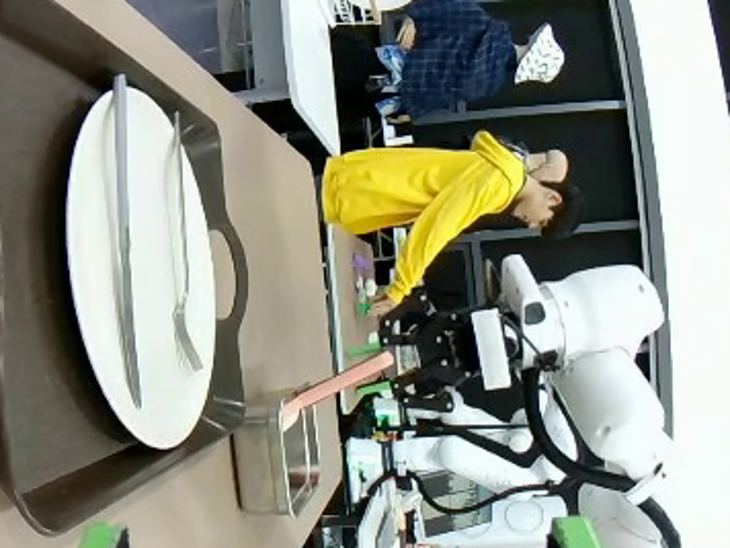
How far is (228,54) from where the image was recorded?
3177 millimetres

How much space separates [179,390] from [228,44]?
114.21 inches

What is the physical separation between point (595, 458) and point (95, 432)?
61.0 centimetres

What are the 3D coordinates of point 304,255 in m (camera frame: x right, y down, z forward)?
(-0.098, -0.031, 1.213)

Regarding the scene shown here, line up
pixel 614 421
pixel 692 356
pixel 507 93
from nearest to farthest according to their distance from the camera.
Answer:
pixel 614 421, pixel 692 356, pixel 507 93

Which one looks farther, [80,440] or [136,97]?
[136,97]

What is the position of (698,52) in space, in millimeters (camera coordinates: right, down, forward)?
(2171, -1467, 4402)

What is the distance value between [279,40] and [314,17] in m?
0.332

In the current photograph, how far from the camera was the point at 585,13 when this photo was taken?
189.36 inches

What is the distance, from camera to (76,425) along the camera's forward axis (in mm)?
413

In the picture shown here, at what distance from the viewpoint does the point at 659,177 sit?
14.546 ft

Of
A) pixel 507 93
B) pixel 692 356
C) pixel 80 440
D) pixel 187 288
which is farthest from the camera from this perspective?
pixel 507 93

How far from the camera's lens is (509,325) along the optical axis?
2.427 feet

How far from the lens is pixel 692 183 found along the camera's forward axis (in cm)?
439.4

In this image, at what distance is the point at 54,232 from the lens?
411mm

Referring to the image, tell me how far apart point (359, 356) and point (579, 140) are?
9.580 feet

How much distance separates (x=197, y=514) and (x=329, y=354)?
0.735 m

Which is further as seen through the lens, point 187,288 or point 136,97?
point 187,288

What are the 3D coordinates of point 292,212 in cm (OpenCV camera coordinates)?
(-11.1, -9.5, 114.3)

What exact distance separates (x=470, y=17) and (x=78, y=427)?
294.6cm

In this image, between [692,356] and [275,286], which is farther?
[692,356]

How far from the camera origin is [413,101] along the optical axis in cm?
326.9

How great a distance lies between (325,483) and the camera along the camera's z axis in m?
1.179
